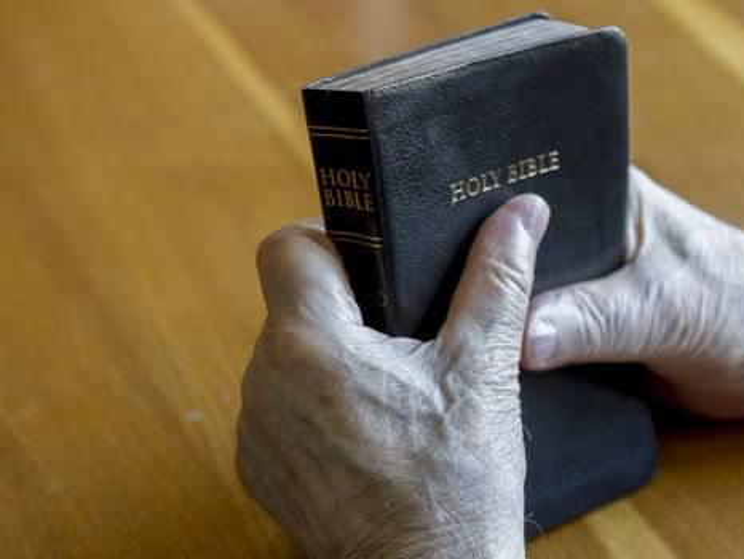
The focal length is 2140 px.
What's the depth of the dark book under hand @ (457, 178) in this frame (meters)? Estimated at 0.722 m.
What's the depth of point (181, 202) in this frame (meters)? Estimated at 0.945 m.
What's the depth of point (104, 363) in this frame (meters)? Estimated at 0.852 m.
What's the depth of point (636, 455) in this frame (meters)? Estimated at 0.787 m.
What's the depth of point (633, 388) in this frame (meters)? Estimated at 0.805 m.
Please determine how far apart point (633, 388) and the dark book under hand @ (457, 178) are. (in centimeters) Looks like 13.0 cm.
